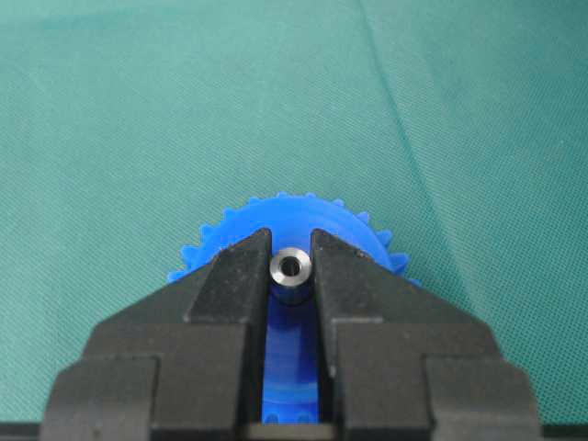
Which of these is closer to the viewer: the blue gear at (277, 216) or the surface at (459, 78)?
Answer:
blue gear at (277, 216)
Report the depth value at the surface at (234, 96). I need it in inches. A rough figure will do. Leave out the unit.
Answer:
10
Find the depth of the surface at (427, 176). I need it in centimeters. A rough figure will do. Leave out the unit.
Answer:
24
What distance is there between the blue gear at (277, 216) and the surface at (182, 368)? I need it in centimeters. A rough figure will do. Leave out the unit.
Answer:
11
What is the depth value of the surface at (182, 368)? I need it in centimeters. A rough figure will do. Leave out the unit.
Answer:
8
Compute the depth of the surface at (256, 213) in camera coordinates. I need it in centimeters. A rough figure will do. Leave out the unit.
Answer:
19
